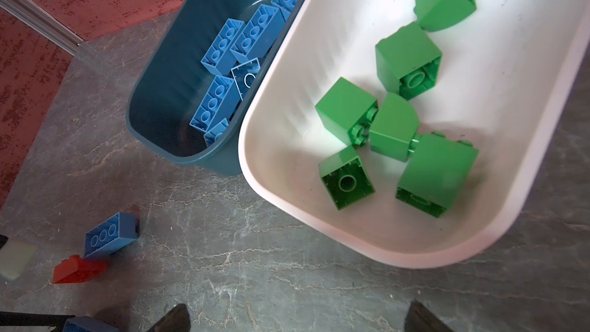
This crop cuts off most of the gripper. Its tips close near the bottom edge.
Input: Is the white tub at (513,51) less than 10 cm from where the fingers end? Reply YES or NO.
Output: NO
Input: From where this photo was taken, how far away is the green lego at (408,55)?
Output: ~16.3 cm
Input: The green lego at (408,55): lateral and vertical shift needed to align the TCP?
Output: right: 8.7 cm / up: 9.8 cm
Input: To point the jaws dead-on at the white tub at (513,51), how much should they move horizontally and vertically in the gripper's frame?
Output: right: 16.6 cm / up: 10.0 cm
